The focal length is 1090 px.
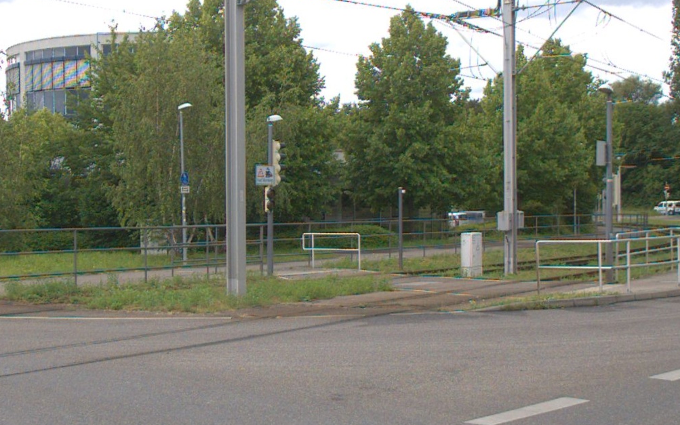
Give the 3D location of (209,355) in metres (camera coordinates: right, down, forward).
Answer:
(-1.50, 1.57, 12.48)

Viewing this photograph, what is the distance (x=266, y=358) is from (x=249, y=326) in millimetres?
3919

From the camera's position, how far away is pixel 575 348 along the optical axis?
13.0m

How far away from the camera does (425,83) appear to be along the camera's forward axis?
52.6m

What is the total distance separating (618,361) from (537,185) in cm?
4939

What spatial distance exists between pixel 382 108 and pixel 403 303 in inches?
1365

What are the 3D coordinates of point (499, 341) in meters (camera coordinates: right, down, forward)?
(1.96, 1.52, 13.78)

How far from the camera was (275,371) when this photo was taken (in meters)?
11.1

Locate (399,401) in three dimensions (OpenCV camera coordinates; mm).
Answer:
(499, 1530, 9356)

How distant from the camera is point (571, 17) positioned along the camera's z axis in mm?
30408

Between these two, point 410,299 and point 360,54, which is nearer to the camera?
point 410,299

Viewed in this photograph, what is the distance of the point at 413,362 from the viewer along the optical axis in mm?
11796

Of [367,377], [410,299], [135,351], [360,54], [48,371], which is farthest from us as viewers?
[360,54]

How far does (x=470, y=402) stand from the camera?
9.27m

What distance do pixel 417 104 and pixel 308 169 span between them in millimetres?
6878

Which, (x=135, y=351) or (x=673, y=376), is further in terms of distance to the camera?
(x=135, y=351)

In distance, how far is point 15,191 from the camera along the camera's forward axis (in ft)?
113

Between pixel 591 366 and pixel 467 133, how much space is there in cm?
4071

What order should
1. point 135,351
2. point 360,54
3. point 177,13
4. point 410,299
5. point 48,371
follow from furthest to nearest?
point 360,54 → point 177,13 → point 410,299 → point 135,351 → point 48,371

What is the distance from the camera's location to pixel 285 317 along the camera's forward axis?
17.4 meters

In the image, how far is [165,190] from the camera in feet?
118

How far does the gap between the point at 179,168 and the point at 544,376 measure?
26.1 m

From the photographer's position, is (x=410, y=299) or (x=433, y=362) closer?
(x=433, y=362)
